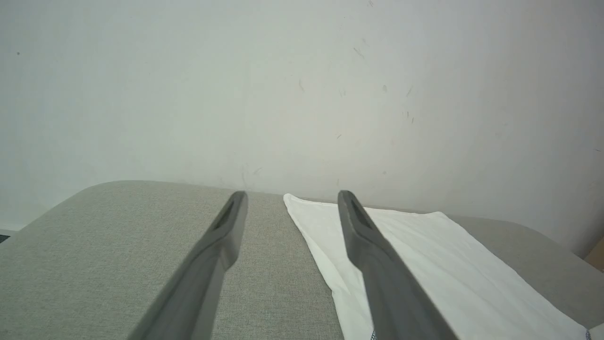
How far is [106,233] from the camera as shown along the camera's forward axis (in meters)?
0.317

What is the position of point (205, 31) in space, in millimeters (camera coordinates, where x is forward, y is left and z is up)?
(481, 196, 277)

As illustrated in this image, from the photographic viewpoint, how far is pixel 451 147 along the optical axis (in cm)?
62.2

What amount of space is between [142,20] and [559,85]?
1.009 metres

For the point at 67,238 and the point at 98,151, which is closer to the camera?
the point at 67,238

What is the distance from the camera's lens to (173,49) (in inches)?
19.40

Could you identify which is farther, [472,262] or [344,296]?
[472,262]

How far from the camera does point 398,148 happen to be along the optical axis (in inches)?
24.15

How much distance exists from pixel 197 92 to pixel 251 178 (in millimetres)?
244

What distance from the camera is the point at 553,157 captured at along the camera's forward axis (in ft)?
2.163

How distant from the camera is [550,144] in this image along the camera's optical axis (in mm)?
642

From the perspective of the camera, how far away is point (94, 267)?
0.855 feet

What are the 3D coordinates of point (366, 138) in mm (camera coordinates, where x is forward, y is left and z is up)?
(595, -170, 67)

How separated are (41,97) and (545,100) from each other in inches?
49.23

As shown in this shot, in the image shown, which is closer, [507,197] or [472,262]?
[472,262]

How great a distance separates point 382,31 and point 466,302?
510 mm

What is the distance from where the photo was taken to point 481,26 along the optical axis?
0.508 meters
